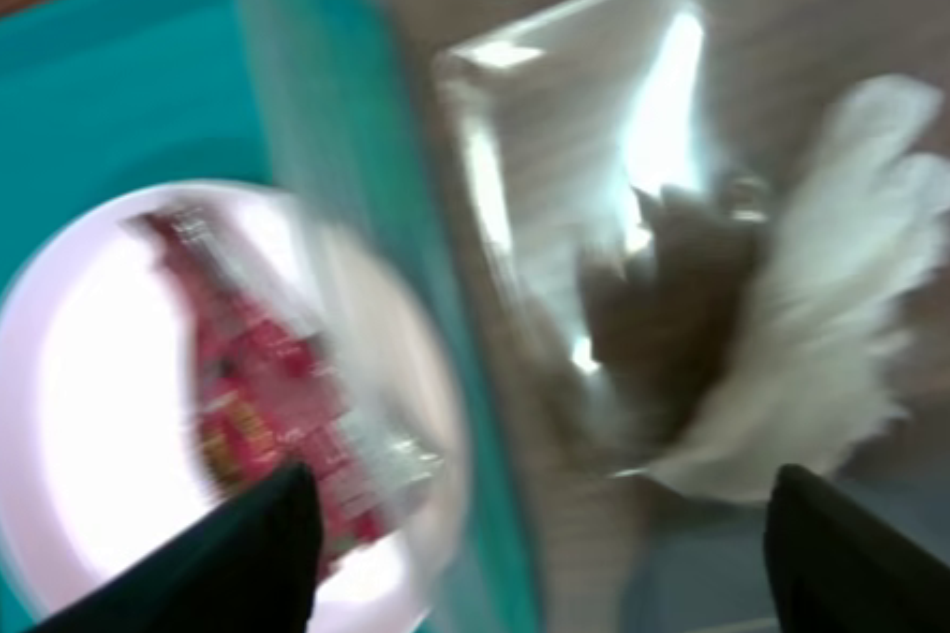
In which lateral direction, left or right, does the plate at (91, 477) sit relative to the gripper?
Left
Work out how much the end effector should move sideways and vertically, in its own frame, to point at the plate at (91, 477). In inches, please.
Left 6.7 inches; down 4.6 inches
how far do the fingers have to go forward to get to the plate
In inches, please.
5.0 inches
